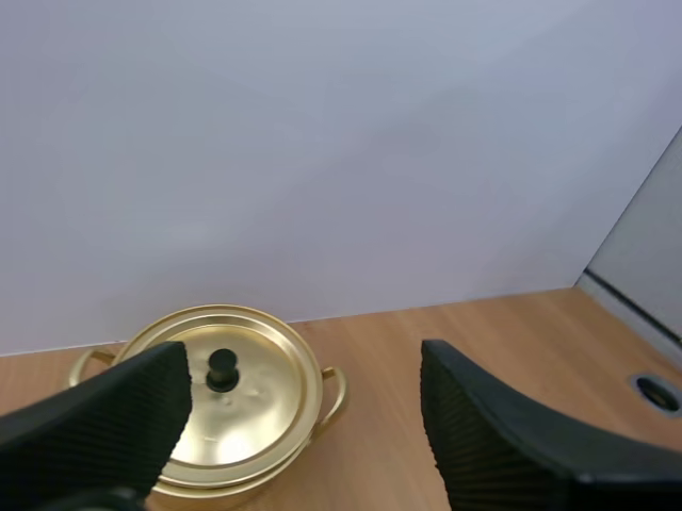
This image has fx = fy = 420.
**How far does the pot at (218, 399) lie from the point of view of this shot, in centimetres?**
33.2

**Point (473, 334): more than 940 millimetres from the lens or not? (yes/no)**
no

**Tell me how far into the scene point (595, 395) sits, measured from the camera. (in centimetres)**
55.7

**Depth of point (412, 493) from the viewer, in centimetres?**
38.3

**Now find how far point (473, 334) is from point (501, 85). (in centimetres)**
34.2

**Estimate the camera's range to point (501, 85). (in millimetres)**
435

